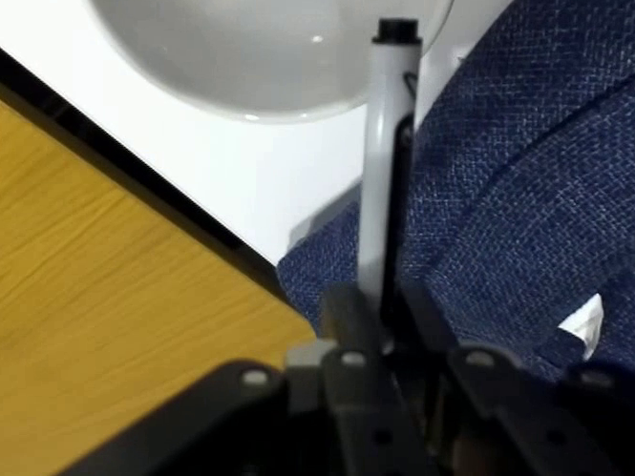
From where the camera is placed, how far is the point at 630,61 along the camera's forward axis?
0.957 feet

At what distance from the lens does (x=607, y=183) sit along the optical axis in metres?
0.314

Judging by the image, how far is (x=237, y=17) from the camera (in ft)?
0.922

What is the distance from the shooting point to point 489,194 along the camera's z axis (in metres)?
0.328

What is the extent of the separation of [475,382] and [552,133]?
0.696 feet

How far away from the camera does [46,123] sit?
400mm

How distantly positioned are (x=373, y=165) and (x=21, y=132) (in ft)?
1.026

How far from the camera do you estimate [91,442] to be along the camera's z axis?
0.765 meters

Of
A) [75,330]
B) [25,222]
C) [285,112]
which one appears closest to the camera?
[285,112]

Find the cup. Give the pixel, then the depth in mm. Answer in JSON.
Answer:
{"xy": [259, 11], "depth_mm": 284}

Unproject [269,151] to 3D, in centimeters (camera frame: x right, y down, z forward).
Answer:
(-2.8, -4.9, 39.8)

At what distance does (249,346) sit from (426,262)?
24.1 centimetres

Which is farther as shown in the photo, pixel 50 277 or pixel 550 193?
pixel 50 277

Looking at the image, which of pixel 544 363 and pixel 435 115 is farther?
pixel 544 363

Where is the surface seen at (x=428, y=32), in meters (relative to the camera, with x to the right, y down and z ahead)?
(0.034, -0.065, 0.227)

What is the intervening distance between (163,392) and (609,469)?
0.596 meters

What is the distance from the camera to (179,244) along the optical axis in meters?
0.470

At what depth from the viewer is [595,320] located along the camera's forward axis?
0.374 metres
